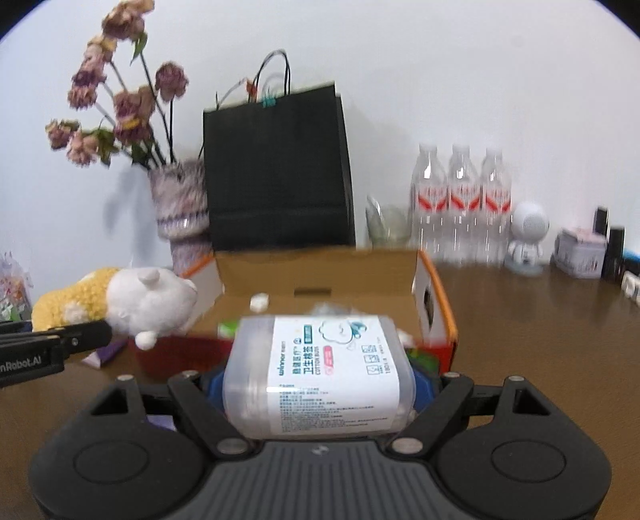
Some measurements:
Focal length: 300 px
Q1. Which object, the spot at (285, 280) or the plush seen at (135, 303), has more distance to the camera?
A1. The spot at (285, 280) is deeper.

Q2. The spot at (140, 259): more than 52 centimetres from the lens or not?
A2. yes

Q3. depth from camera for the spot at (106, 290)
(in centimetres) A rough figure will do.
A3. Its depth is about 16 centimetres.

Q4. Is the spot at (184, 82) at less than 70 centimetres from the camera?
A4. yes

Q5. depth from camera for the spot at (177, 97)
(in centimetres) A rough figure will do.
A5. The camera is 38 centimetres from the spot at (177, 97).

